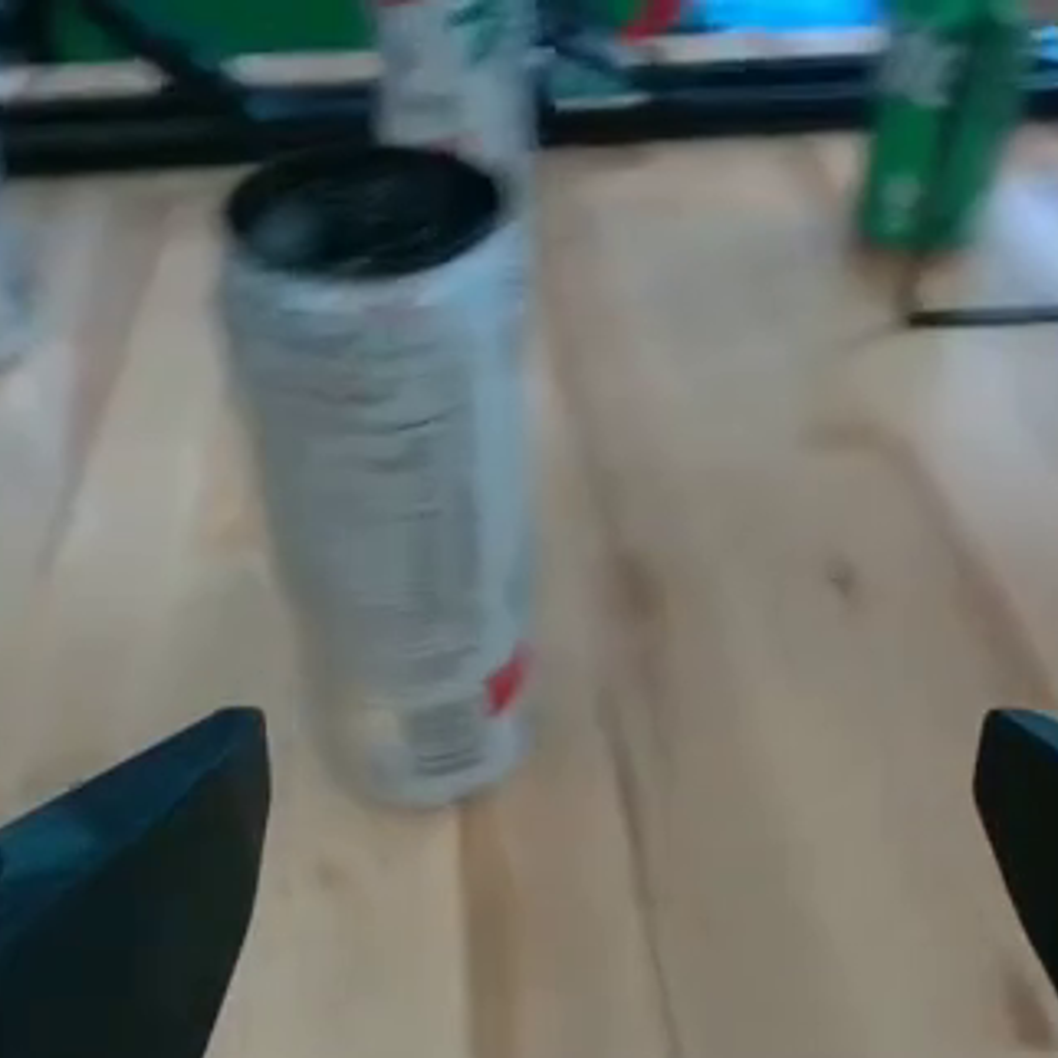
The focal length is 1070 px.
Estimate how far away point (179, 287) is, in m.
0.492
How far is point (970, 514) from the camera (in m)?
0.368
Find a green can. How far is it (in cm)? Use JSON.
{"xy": [954, 64], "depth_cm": 42.9}
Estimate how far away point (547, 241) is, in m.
0.520
